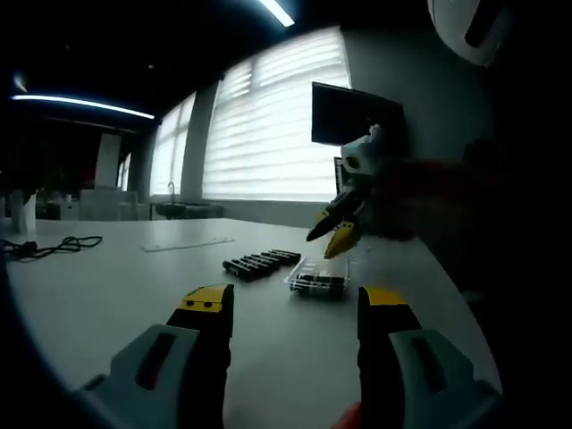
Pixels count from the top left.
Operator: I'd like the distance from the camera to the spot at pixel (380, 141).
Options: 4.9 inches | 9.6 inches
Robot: 9.6 inches
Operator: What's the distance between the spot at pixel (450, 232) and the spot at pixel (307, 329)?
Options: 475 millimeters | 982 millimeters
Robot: 982 millimeters
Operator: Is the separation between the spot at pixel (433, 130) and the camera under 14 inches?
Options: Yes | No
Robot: No
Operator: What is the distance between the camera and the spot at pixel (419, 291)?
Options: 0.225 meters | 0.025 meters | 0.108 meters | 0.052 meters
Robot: 0.225 meters
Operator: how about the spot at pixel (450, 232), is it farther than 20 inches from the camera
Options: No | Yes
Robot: Yes
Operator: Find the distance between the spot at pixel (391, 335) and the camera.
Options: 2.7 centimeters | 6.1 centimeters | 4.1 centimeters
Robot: 6.1 centimeters
